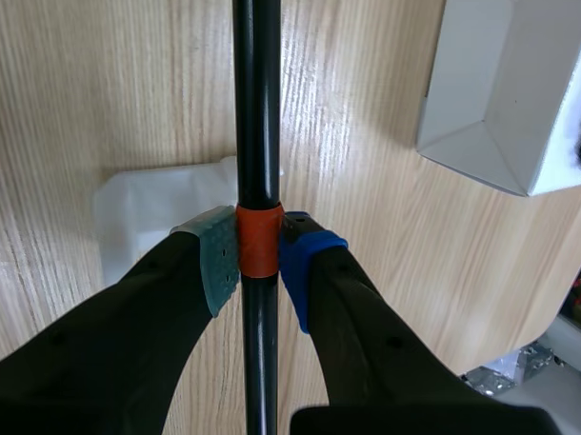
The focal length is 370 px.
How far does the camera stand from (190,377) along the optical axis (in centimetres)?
24.8

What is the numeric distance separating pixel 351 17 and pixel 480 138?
3.60 inches

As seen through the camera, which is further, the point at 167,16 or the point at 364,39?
the point at 364,39

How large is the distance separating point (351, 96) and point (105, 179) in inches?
5.16

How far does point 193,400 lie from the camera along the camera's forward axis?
260mm

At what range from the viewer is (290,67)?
0.179 m

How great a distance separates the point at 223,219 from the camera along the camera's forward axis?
0.096 m

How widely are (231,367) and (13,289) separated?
0.470ft

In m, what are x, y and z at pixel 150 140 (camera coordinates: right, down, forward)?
(-0.063, -0.035, 0.168)

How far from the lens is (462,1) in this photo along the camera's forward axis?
189mm

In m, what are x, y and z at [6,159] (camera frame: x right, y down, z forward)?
(-0.113, -0.023, 0.147)

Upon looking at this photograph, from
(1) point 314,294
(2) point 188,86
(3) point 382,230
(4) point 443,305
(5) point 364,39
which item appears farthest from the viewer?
(4) point 443,305

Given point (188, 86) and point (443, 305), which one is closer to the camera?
point (188, 86)

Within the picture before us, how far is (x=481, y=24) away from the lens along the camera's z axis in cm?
18.2

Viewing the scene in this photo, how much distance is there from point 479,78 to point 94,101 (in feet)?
0.602

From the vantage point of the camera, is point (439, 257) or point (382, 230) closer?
point (382, 230)

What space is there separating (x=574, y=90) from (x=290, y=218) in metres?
0.143

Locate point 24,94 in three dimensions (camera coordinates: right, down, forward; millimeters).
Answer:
(-101, -47, 140)

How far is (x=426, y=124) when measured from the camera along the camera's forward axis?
22.5 centimetres

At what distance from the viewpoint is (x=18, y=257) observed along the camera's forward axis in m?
0.166

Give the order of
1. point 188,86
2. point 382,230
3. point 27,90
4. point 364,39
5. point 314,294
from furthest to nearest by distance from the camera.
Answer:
point 382,230
point 364,39
point 188,86
point 27,90
point 314,294

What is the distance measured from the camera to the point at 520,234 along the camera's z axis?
0.345 metres

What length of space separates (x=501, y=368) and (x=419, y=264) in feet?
5.565
